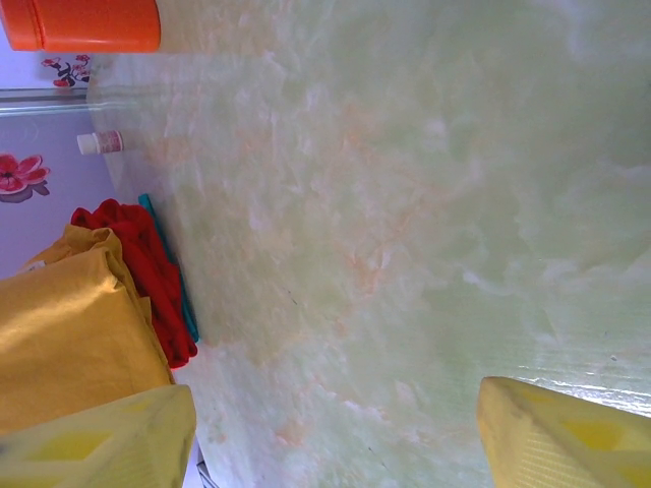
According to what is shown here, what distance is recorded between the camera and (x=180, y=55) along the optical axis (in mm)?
325

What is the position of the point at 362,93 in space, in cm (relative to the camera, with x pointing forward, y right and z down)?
(18.2, 1.6, -7.0)

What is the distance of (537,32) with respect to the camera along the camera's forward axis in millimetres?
120

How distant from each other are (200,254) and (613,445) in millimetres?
394

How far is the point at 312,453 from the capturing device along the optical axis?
332 mm

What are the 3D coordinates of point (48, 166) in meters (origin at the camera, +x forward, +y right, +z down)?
(0.688, -0.492, -0.138)

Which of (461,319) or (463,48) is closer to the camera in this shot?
(463,48)

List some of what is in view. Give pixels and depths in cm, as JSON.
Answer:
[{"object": "red shirt", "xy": [153, 264], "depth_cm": 47.0}]

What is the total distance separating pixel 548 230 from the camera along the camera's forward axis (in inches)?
5.25

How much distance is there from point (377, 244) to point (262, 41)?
0.455 feet

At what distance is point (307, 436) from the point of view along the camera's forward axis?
330mm

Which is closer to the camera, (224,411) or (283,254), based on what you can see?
(283,254)

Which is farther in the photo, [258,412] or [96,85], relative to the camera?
[96,85]

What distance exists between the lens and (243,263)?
1.108 feet

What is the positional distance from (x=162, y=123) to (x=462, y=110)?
348mm

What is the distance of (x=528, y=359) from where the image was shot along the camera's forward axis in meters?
0.152

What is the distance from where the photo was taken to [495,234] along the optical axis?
14.9 centimetres
